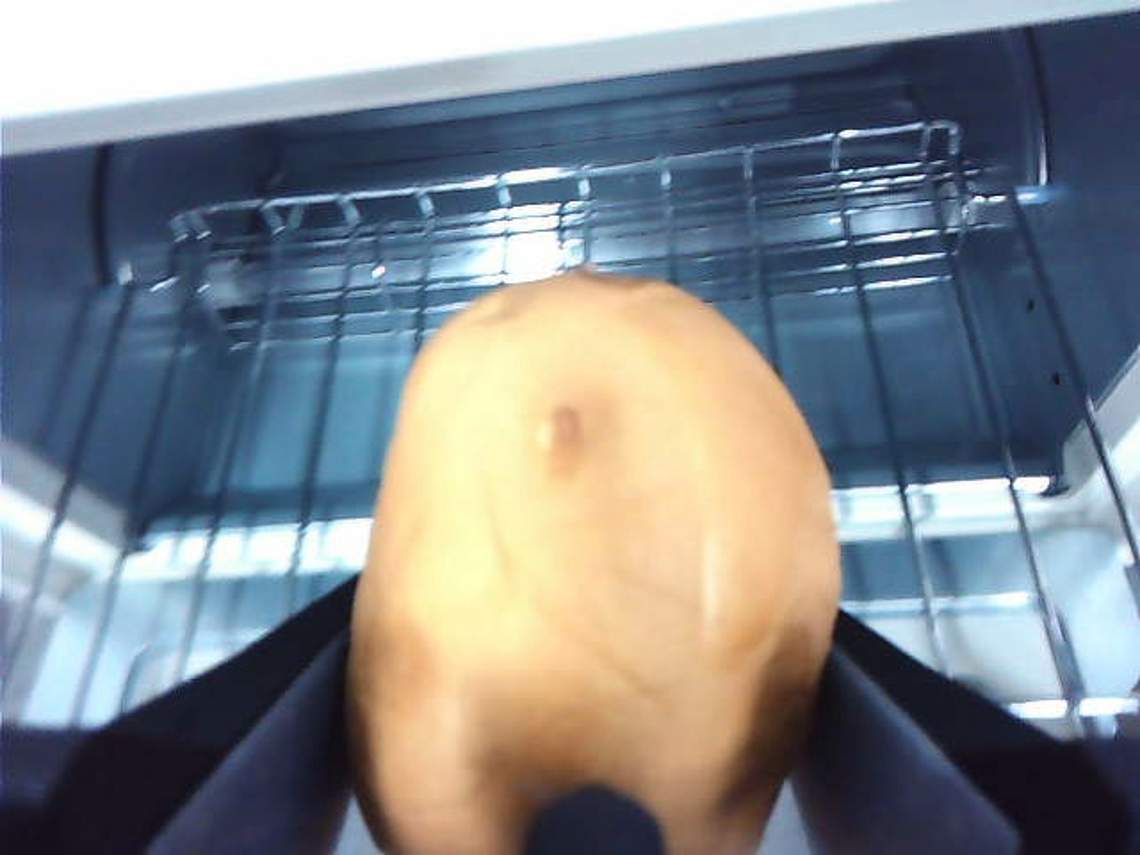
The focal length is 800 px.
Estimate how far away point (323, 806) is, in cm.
9.8
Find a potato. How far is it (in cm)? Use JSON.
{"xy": [599, 592], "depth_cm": 7.7}
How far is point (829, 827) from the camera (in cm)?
10.3
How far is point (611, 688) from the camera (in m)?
0.08
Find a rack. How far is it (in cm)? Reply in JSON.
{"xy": [857, 221], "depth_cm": 27.7}
